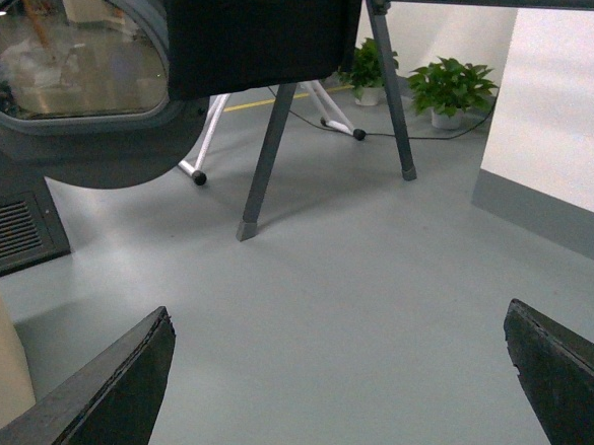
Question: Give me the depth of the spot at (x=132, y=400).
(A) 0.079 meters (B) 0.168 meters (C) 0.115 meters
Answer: (A) 0.079 meters

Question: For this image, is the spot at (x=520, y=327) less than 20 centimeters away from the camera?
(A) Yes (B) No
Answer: (A) Yes

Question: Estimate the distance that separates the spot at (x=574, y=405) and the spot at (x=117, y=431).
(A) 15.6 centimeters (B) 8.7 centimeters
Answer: (B) 8.7 centimeters

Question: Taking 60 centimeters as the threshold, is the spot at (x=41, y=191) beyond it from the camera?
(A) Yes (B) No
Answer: (A) Yes

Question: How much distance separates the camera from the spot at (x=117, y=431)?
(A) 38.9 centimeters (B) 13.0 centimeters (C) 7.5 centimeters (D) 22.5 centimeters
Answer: (C) 7.5 centimeters

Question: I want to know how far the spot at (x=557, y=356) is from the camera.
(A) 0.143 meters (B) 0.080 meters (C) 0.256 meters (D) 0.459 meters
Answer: (B) 0.080 meters

